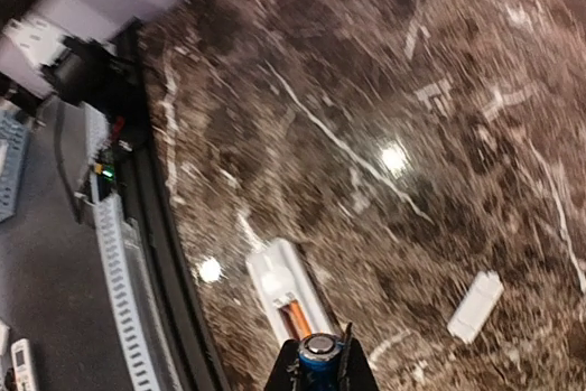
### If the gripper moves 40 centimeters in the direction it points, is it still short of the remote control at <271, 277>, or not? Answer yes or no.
No.

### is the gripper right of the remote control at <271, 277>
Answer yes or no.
Yes.

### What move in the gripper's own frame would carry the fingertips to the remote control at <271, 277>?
Left: 4.4 centimeters, down: 15.2 centimeters, forward: 19.3 centimeters.

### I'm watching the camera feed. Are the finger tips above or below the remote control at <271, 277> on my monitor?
Below.

